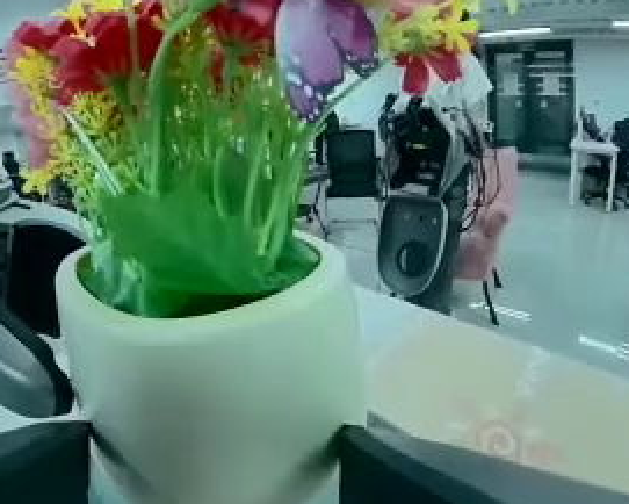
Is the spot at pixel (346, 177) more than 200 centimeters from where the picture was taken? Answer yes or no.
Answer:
yes
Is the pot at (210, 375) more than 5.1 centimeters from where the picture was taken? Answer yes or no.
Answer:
yes
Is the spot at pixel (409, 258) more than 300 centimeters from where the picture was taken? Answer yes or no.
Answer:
no
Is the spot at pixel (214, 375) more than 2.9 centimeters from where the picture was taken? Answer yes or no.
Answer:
yes
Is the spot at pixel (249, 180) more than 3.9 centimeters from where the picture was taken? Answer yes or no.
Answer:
yes
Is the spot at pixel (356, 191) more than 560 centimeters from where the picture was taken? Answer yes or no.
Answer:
no
